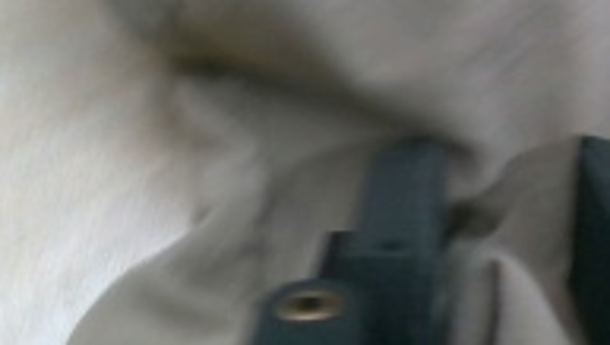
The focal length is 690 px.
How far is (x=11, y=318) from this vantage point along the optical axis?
0.113 metres

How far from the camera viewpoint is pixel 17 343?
0.112m

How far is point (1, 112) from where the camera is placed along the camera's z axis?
0.127m

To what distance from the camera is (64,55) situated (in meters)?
0.116

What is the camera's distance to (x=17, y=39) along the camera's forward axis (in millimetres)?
134

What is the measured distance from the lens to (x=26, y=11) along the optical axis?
0.122 m

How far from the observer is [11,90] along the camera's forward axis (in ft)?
0.426

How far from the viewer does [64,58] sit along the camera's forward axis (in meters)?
0.116

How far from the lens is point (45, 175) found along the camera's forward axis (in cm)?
12.4
